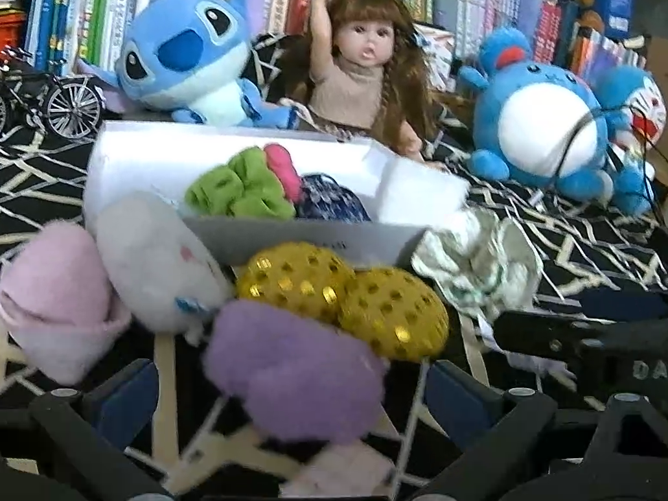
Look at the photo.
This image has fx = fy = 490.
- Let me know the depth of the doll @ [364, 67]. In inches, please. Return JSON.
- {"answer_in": 21.1}
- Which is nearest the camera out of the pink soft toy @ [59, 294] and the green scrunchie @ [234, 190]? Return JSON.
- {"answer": "pink soft toy"}
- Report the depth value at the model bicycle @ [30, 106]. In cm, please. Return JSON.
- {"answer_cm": 46.1}
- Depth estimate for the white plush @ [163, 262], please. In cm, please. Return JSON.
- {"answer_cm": 20.2}
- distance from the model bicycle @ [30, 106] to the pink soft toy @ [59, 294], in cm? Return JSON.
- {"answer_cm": 38.2}
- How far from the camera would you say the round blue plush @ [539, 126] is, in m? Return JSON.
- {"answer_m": 0.563}
